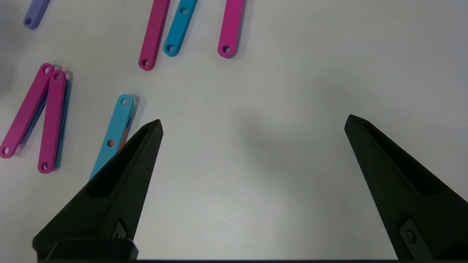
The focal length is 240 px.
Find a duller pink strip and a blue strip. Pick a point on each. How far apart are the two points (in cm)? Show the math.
Duller pink strip: at (234, 22), depth ≈ 27.0 cm
Blue strip: at (177, 25), depth ≈ 28.6 cm
Difference across the image ≈ 6.9 cm
Depth difference = 28.6 − 27.0 = 1.6 cm
Distance = √(difference across the image² + depth difference²) = √(6.9² + 1.6²) = 7.1 cm
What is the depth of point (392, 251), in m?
0.223
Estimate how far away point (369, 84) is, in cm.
25.0
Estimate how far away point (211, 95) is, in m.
0.274
